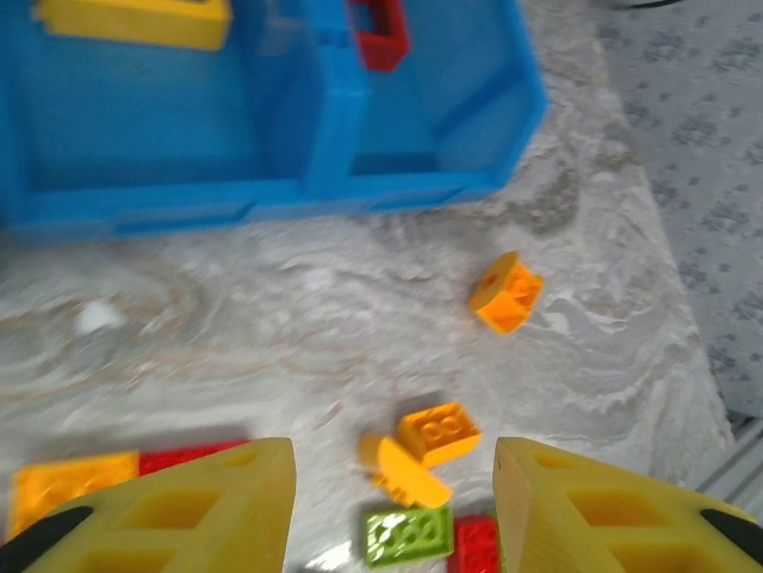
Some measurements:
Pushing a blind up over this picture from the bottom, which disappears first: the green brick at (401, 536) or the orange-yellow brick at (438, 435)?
the green brick
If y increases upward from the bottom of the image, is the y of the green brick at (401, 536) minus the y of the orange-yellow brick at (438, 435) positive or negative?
negative
